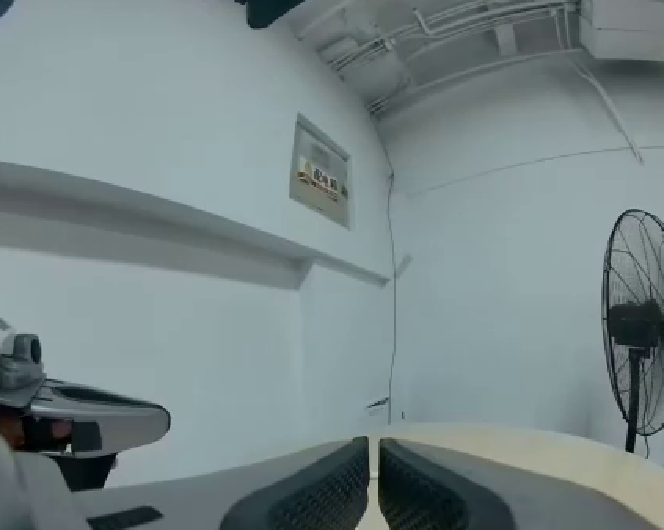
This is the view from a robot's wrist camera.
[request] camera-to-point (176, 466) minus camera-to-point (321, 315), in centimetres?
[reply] about -58.9 centimetres
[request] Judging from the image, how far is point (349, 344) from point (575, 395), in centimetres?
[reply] about 137.9 centimetres
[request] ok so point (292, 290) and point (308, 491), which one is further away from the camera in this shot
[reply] point (292, 290)
